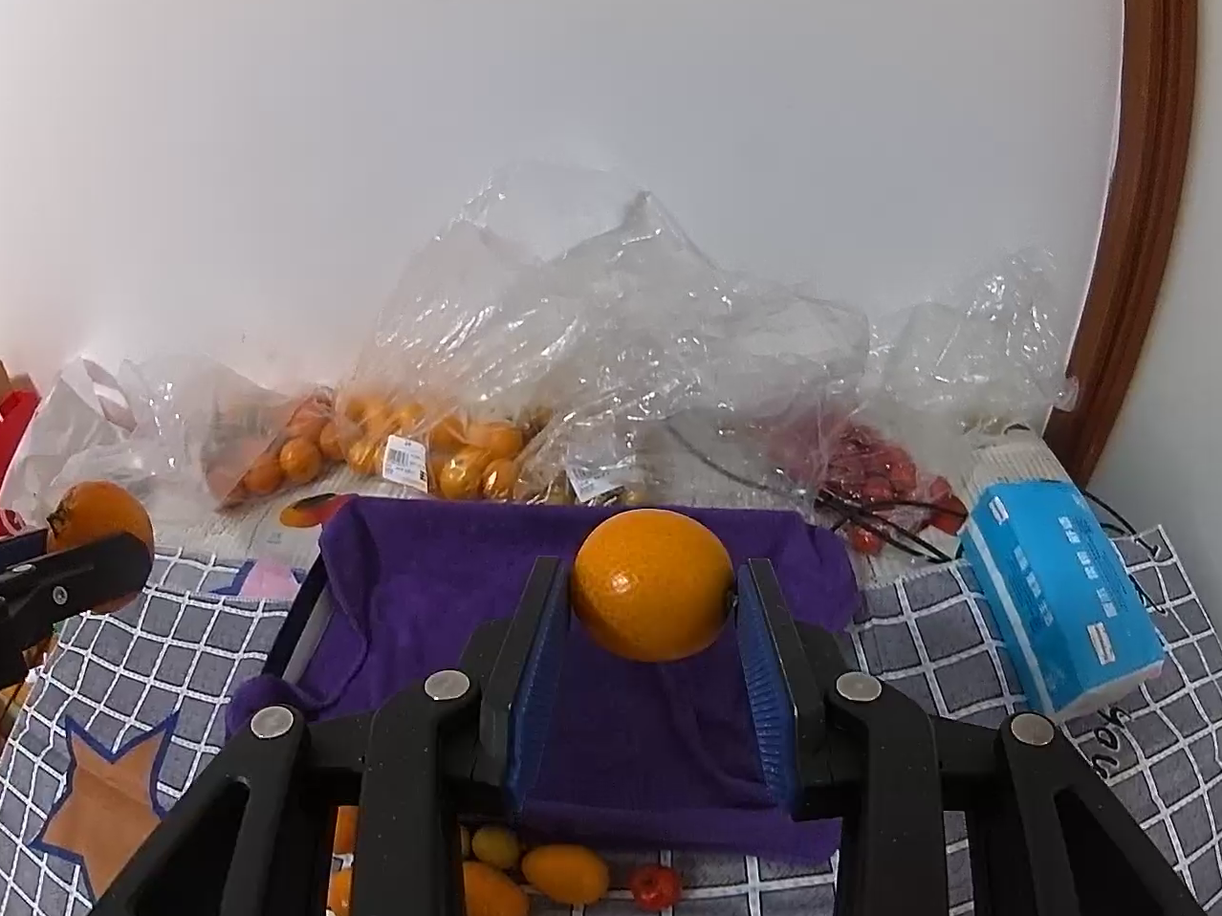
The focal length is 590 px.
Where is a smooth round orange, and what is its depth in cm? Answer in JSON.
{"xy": [651, 583], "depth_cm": 10.8}
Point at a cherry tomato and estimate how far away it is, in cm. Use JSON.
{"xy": [656, 886], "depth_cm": 20.8}
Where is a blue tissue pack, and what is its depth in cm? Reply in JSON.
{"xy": [1062, 598], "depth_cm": 26.6}
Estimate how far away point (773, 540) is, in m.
0.37
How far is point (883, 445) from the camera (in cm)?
43.5
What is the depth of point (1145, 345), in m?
0.42
